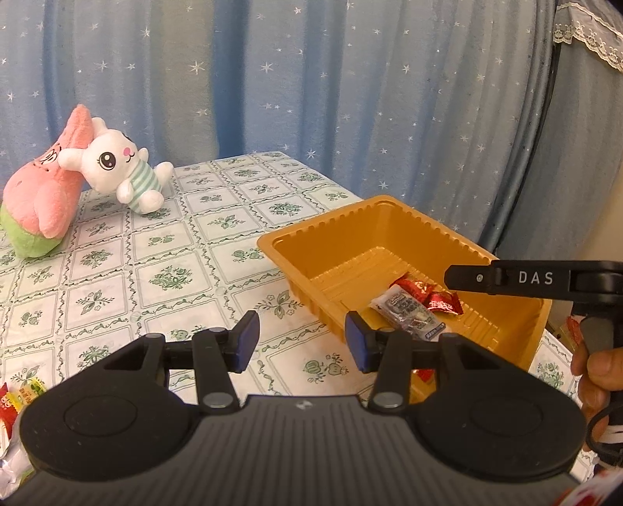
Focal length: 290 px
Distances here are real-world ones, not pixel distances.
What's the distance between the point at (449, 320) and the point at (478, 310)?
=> About 46 millimetres apart.
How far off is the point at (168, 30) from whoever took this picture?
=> Looks like 435 millimetres.
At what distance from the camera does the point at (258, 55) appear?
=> 579 millimetres from the camera.
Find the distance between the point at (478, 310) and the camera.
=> 295 millimetres, roughly.
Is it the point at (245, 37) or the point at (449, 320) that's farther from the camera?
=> It's the point at (245, 37).
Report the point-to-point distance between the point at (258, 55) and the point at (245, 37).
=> It comes to 59 millimetres.
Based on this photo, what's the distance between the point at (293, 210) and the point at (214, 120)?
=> Around 314 millimetres.
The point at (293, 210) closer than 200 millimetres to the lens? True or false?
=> false
